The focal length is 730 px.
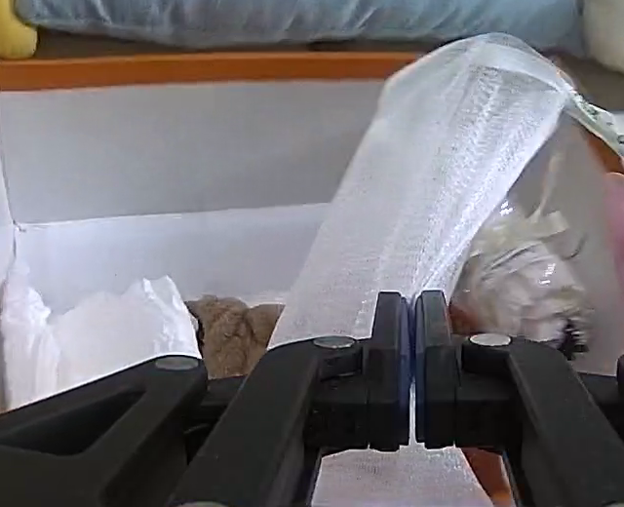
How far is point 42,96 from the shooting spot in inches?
11.62

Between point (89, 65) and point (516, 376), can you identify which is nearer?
point (516, 376)

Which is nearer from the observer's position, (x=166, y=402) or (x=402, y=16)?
(x=166, y=402)

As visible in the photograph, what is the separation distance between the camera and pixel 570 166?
1.193 ft

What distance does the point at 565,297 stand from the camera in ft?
1.105

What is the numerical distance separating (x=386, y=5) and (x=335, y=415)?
1.330ft

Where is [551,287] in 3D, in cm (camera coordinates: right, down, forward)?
(11.1, 1.7, 32.8)

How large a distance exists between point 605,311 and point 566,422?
0.298 metres

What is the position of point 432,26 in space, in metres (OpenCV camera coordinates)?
(0.082, -0.156, 0.480)

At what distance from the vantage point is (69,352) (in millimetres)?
281

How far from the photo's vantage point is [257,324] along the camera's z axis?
293 millimetres

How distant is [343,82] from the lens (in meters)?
0.339

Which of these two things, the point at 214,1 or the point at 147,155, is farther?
the point at 214,1

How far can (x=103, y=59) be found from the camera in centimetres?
29.2

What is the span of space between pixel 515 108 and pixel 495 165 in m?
0.017

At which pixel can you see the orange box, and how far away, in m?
(182, 68), 0.307 m

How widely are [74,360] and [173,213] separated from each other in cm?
13.0

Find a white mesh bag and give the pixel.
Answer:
[436,188]

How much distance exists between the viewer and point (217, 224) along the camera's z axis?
1.289 ft
